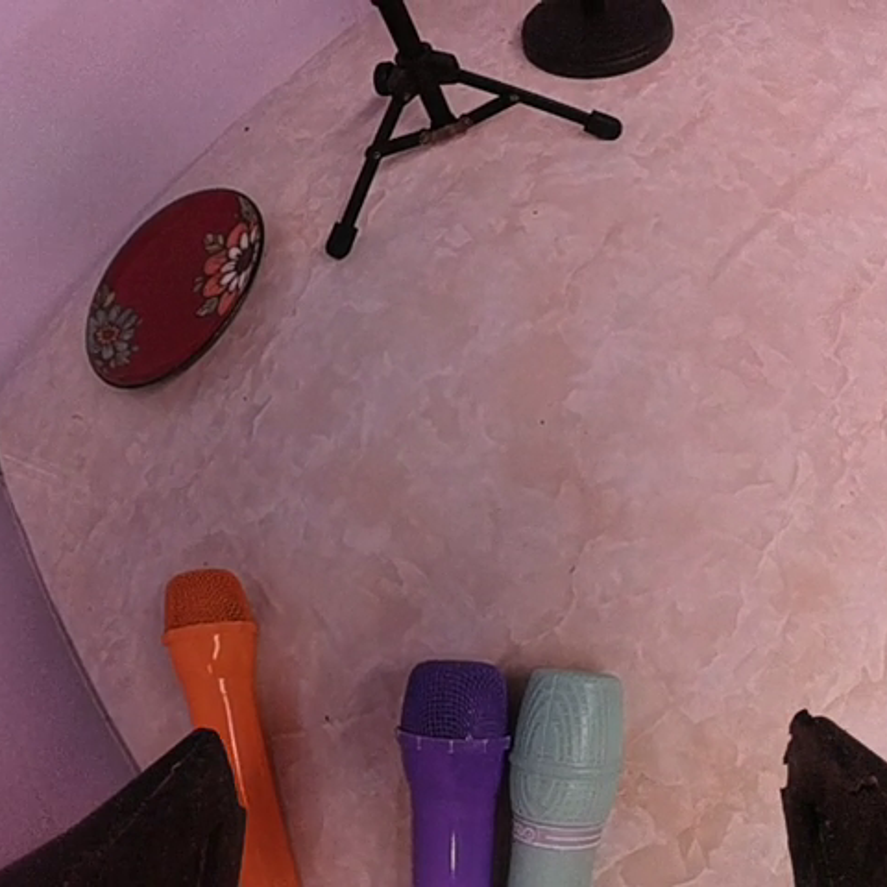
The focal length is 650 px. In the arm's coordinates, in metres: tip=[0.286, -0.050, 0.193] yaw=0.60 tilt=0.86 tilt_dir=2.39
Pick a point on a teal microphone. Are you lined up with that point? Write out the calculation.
Teal microphone: pixel (568, 743)
Spot straight below the gripper: (608, 717)
Offset right in the image: about -0.014 m
Offset up in the image: about -0.008 m
Image right, in the arm's axes = (cos(yaw), sin(yaw)) = (cos(0.60), sin(0.60)) = (0.825, 0.565)
Image up, in the arm's axes = (-sin(yaw), cos(yaw)) = (-0.565, 0.825)
Move = offset right * image right + offset up * image up = -0.014 * (0.825, 0.565) + (-0.008) * (-0.565, 0.825) = (-0.007, -0.015) m
Goal = tip + move = (0.286, -0.050) + (-0.007, -0.015) = (0.279, -0.065) m
Length of the move = sqrt((-0.007)^2 + (-0.015)^2) = 0.017 m
Lined up (within 0.02 m)? 0.017 < 0.02, so yes
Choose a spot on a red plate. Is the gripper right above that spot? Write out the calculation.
Red plate: pixel (174, 287)
Spot straight below the gripper: (608, 717)
Offset right in the image: about -0.278 m
Offset up in the image: about 0.270 m
Image right, in the arm's axes = (cos(yaw), sin(yaw)) = (cos(0.60), sin(0.60)) = (0.825, 0.565)
Image up, in the arm's axes = (-sin(yaw), cos(yaw)) = (-0.565, 0.825)
Move = offset right * image right + offset up * image up = -0.278 * (0.825, 0.565) + 0.270 * (-0.565, 0.825) = (-0.382, 0.066) m
Goal = tip + move = (0.286, -0.050) + (-0.382, 0.066) = (-0.096, 0.016) m
Length of the move = sqrt((-0.382)^2 + 0.066^2) = 0.388 m
Lined up (within 0.02 m)? 0.388 >= 0.02, so no
